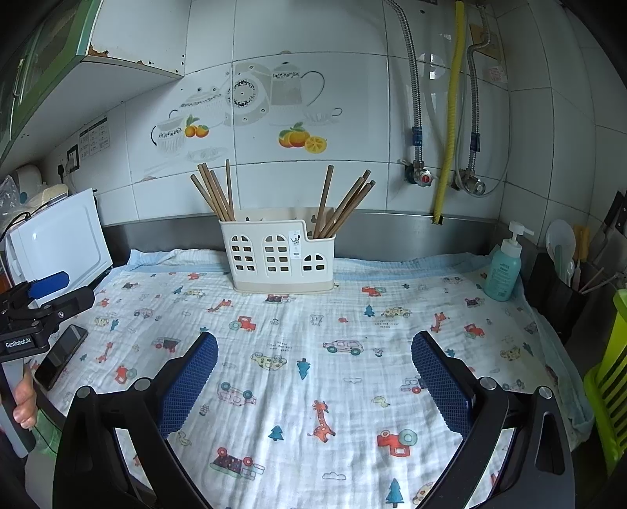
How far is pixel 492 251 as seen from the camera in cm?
47.7

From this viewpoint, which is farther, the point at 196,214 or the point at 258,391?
the point at 196,214

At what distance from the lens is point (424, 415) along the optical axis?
0.22 meters

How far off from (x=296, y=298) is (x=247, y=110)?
15.87 inches

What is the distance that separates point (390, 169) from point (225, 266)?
1.396ft

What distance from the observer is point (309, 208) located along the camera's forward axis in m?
0.42

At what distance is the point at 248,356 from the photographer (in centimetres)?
31.2

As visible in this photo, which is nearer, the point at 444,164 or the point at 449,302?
the point at 449,302

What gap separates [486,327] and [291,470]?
367 millimetres

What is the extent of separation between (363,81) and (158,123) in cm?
48.6

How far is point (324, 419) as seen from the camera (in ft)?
0.75

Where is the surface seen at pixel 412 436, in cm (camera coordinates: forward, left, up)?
(19.6, -10.7, -18.4)

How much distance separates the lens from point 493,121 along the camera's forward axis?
0.37m

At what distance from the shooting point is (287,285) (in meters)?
0.43

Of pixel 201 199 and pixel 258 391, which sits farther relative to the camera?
pixel 201 199

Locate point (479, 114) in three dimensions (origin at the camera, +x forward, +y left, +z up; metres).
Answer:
(0.372, -0.386, 0.352)

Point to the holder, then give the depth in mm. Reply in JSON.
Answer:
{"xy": [276, 255], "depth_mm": 403}

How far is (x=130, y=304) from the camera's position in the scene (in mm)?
399
